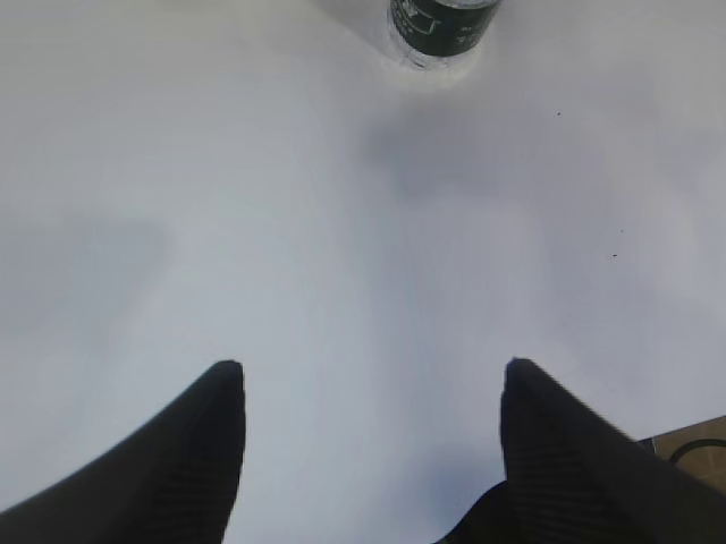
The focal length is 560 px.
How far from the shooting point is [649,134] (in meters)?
0.377

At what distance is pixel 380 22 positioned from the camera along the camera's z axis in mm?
365

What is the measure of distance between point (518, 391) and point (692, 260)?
0.326 metres

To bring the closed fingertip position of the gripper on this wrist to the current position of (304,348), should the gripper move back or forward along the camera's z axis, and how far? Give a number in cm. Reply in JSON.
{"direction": "forward", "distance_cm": 22.0}

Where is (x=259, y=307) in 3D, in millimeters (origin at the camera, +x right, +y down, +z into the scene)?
(-63, 33, 340)

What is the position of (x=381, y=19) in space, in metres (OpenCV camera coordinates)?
(0.012, -0.152, 0.365)

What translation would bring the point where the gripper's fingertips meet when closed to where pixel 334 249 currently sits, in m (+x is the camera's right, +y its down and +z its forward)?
(-0.020, -0.034, 0.227)

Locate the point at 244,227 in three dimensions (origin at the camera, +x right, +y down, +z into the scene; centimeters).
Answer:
(-7.3, -1.6, 34.3)

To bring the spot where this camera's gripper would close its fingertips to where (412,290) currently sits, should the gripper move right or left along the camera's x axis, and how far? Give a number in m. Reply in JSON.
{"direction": "right", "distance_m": 0.029}

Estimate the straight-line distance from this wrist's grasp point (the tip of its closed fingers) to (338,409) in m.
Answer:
0.228

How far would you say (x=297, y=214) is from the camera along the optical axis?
1.139 feet

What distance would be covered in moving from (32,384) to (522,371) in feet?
1.020

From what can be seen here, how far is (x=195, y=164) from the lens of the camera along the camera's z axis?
1.128 ft

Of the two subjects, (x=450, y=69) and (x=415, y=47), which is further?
(x=450, y=69)

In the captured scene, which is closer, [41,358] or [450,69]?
[41,358]

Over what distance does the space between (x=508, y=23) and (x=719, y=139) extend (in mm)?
164

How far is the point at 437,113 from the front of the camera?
36.3 centimetres

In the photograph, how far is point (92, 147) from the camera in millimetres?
339

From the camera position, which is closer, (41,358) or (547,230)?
(41,358)

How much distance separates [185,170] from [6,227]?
0.107m

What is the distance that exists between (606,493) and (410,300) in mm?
277

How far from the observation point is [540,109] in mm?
371

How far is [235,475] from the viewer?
0.112 m

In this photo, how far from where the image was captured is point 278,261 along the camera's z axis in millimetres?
343

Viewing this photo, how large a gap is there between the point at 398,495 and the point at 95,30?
1.110 feet
